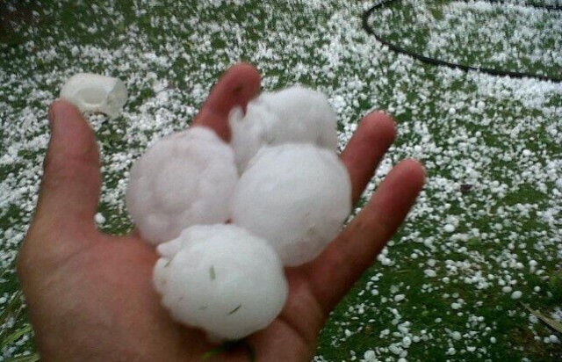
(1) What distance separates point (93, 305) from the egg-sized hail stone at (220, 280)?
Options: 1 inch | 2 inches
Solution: 2 inches
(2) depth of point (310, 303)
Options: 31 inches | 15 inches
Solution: 15 inches
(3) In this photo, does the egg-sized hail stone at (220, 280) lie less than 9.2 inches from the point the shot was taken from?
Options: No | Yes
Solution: No
